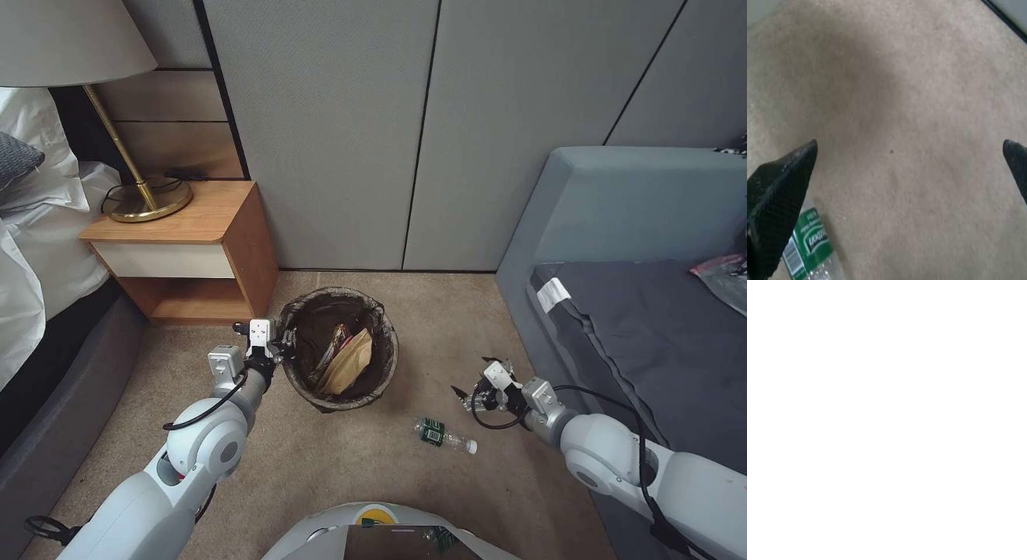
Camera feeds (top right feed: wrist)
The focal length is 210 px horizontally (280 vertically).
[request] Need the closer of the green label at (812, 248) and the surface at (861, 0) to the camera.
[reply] The green label at (812, 248)
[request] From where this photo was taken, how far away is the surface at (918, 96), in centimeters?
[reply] 48.2 centimeters
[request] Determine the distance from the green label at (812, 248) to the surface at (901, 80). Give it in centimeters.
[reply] 32.0 centimeters
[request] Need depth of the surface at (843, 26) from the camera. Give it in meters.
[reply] 0.504 meters
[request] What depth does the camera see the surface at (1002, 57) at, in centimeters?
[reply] 60.0 centimeters
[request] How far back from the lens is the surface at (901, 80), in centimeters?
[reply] 48.7 centimeters
